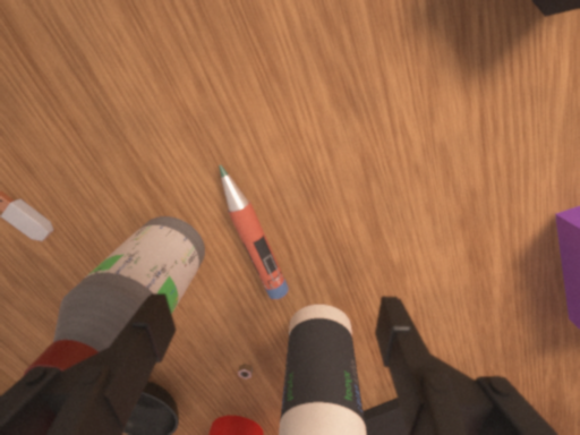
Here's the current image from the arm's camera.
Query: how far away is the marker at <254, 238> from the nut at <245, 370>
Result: 6.3in
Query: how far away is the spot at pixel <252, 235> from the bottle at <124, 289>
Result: 3.3in
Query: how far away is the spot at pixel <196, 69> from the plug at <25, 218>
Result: 7.0in
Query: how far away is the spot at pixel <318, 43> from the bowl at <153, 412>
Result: 15.9in
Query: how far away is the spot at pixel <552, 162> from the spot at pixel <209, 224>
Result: 9.2in
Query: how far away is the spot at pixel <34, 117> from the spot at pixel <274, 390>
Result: 12.4in
